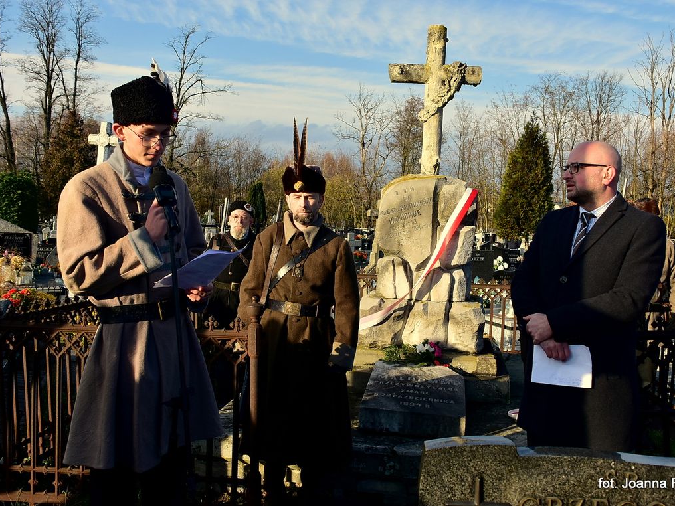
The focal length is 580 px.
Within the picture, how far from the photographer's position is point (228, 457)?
3962 millimetres

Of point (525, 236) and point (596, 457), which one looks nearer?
point (596, 457)

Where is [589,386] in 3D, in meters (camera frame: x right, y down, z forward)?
(1.13, 0.60, 2.58)

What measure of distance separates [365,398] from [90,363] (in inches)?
102

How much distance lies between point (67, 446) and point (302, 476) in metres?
1.62

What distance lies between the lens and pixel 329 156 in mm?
55851

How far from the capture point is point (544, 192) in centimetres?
2389

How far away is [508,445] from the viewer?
192 centimetres

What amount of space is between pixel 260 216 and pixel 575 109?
22432mm

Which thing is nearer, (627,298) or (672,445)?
(627,298)

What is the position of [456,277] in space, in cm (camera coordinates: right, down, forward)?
(127, 27, 619)

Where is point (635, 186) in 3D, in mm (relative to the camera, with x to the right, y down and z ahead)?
(18981, -4252, 36666)

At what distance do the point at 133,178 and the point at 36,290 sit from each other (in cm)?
885

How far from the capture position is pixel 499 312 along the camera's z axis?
34.6 feet

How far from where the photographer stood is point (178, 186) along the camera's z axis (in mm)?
2692

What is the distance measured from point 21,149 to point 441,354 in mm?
49620

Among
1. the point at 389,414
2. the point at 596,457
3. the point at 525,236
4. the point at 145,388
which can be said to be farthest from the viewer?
the point at 525,236

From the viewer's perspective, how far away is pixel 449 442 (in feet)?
6.51

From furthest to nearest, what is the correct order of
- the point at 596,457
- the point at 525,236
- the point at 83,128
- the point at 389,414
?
the point at 83,128 → the point at 525,236 → the point at 389,414 → the point at 596,457

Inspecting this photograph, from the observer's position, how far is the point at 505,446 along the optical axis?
1.93m

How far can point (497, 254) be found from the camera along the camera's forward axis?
1578 centimetres

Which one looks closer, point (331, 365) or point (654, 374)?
point (331, 365)

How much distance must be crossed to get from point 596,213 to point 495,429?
8.46 ft
